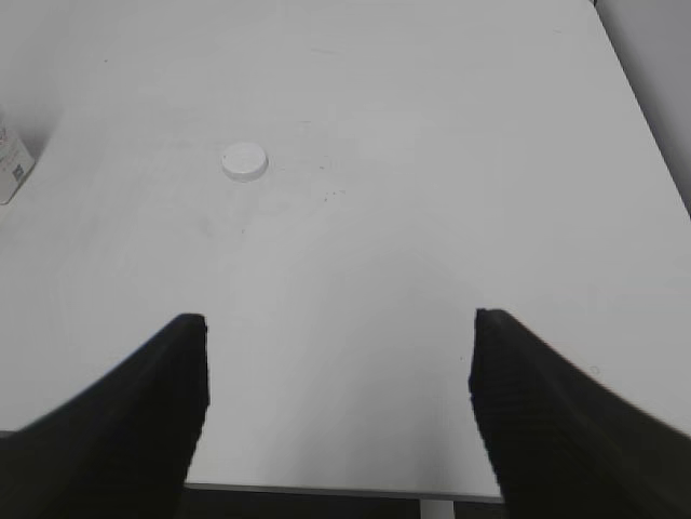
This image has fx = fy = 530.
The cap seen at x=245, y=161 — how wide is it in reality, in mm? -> 42
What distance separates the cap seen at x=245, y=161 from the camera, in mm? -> 472
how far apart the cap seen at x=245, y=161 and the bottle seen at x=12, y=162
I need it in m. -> 0.188
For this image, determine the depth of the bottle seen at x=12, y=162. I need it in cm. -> 44.0
